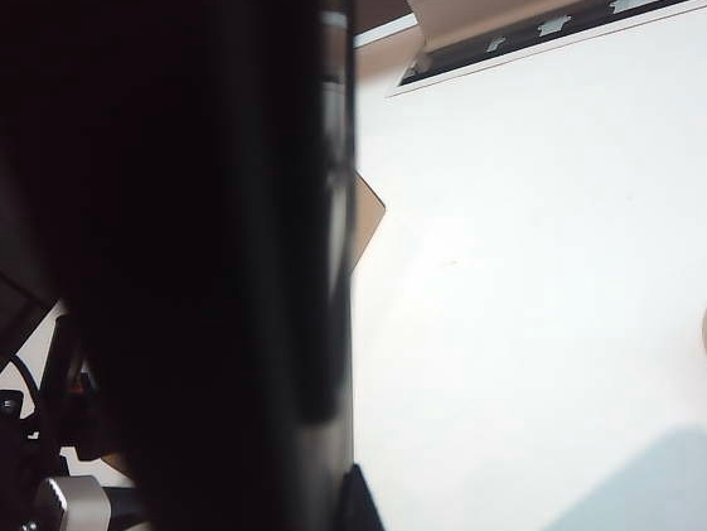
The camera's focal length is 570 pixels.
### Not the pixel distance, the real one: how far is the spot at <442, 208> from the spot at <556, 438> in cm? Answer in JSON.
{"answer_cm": 23.3}

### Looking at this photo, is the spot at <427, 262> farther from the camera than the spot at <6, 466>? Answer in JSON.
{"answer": true}

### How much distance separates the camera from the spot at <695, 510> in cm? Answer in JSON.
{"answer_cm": 24.2}

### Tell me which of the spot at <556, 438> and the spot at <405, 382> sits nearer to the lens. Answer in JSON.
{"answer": "spot at <556, 438>"}

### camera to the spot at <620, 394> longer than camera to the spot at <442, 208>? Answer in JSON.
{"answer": false}

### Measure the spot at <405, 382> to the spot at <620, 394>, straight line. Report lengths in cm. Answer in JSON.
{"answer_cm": 13.8}

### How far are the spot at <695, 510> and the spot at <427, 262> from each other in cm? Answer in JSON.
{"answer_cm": 24.9}

